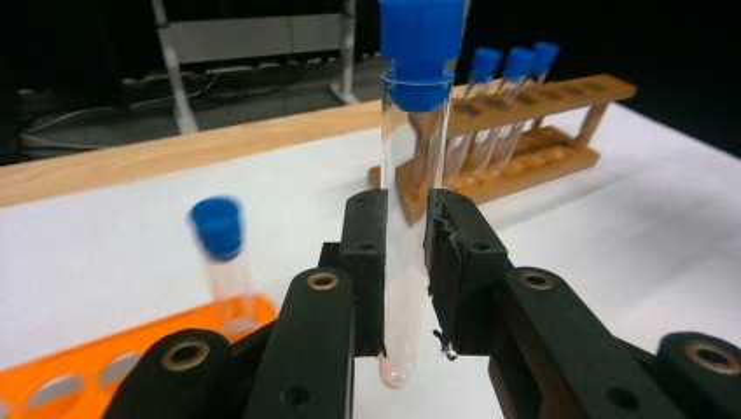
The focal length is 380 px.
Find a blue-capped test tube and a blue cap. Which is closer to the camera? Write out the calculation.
Blue-capped test tube: pixel (423, 21), depth ~ 6.0 cm
Blue cap: pixel (214, 213), depth ~ 12.6 cm
Depths: 6.0 < 12.6
Answer: blue-capped test tube
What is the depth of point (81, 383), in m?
0.155
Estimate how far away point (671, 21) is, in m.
0.851
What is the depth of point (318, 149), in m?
0.376
